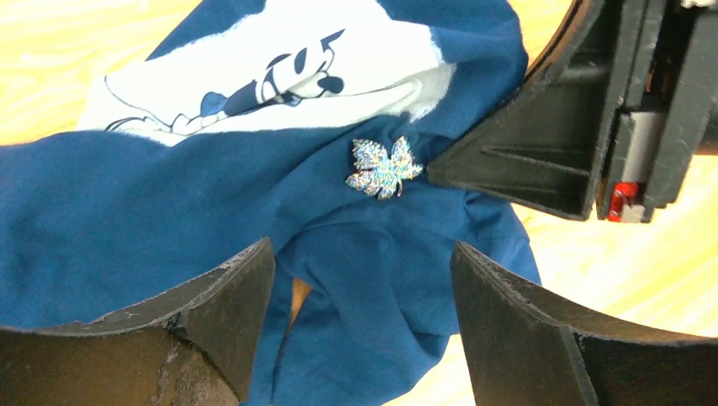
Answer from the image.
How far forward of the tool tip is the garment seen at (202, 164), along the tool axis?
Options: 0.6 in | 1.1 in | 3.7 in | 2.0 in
2.0 in
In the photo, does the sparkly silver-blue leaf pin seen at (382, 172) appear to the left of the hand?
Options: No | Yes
No
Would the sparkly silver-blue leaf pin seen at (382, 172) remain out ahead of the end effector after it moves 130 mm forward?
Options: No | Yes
No
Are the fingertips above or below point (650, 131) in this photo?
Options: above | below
below
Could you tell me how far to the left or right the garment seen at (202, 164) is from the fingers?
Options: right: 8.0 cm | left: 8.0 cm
left: 8.0 cm
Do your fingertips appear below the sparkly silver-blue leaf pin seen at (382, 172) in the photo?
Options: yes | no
yes
